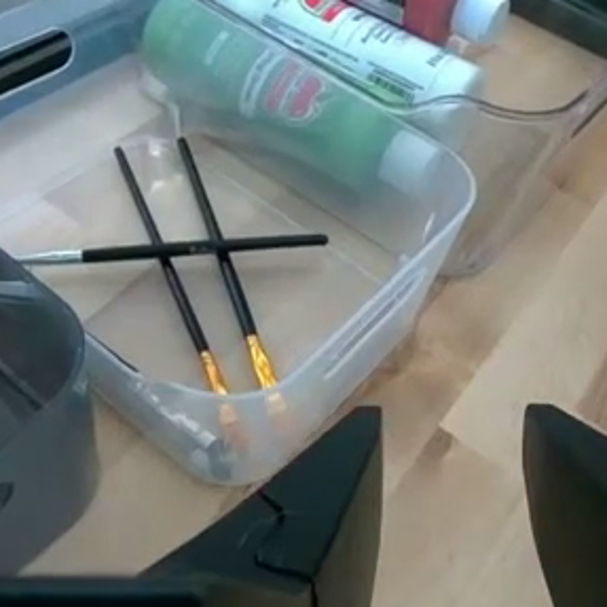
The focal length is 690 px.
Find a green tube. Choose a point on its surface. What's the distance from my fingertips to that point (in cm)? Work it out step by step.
Where the fingertips would meet: pixel (458, 432), depth ≈ 11.0 cm
Green tube: pixel (231, 72), depth ≈ 33.4 cm
Ahead = object depth − fingertip depth = 33.4 − 11.0 = 22.4 cm
Right of the fingertips ≈ -9.0 cm
Down from the fingertips ≈ -13.6 cm
Straight-line distance = √(ahead² + right² + down²) = √(22.4² + (-9.0)² + (-13.6)²) = 27.7 cm
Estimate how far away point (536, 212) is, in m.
0.376
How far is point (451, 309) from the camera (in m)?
0.325
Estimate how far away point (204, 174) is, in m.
0.346
